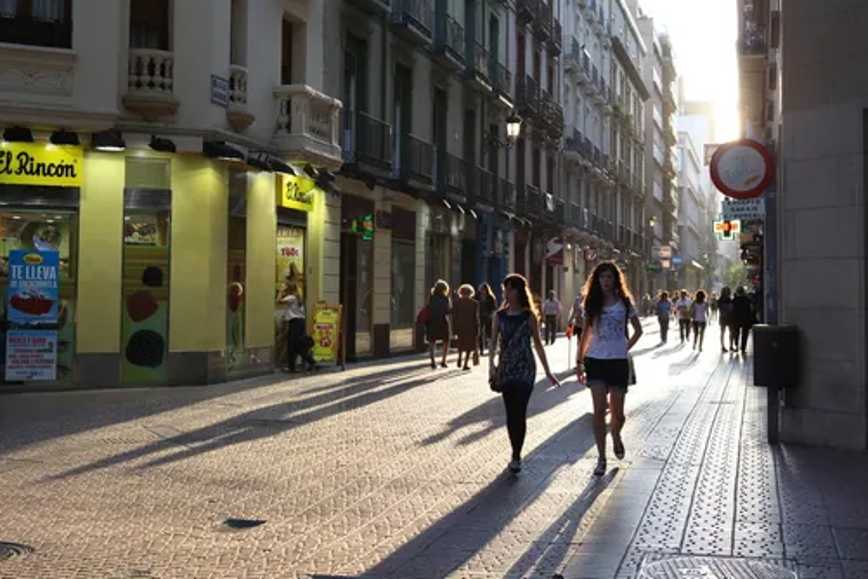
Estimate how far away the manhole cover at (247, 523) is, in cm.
831.6
